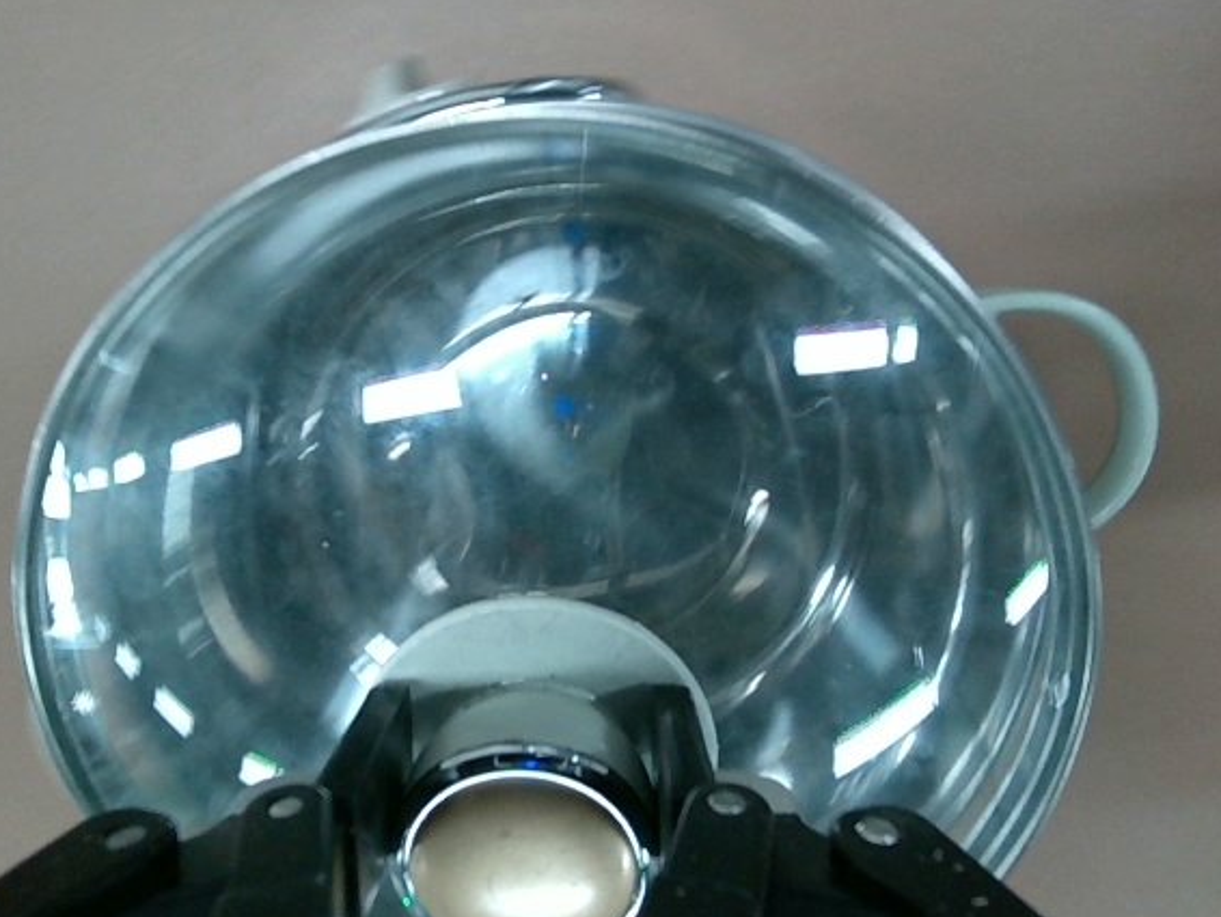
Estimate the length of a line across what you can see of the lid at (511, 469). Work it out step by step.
Physical size: about 23.8 cm
Edge pixels: (34, 446), (1077, 497)
Apparent size = sqrt((1077 - 34)^2 + (497 - 446)^2) = 1044 px
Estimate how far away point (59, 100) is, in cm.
30.7
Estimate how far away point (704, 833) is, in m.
0.108
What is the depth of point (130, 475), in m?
0.201
